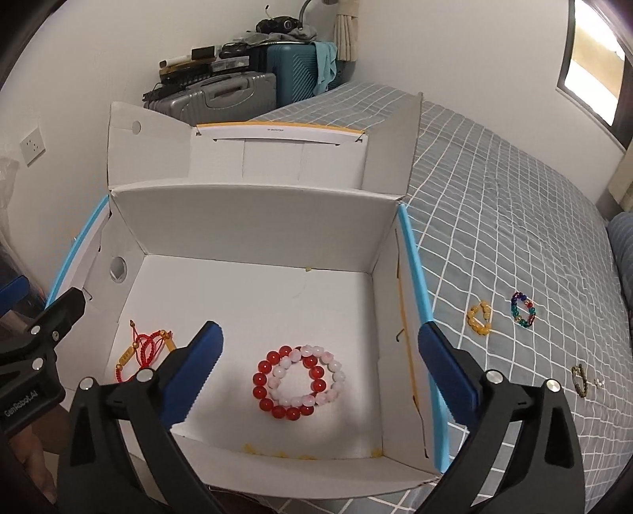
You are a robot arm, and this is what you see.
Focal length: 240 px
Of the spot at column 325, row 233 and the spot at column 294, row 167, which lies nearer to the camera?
the spot at column 325, row 233
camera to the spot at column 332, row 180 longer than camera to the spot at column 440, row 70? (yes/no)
no
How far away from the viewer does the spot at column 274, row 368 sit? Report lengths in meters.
0.220 m
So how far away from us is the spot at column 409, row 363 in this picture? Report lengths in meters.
0.161 m
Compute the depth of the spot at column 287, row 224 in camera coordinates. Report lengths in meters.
0.248 m
